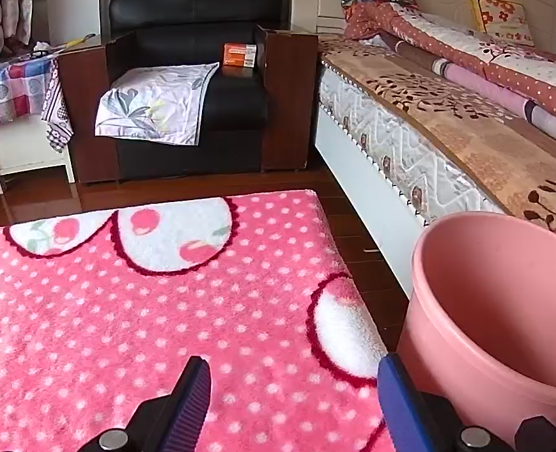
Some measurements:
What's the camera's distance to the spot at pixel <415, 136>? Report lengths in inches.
Around 29.8 inches

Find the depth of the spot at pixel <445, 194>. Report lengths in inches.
Around 26.4 inches

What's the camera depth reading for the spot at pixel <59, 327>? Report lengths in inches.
Around 10.0 inches

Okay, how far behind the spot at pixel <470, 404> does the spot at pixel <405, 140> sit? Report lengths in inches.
Around 22.3 inches

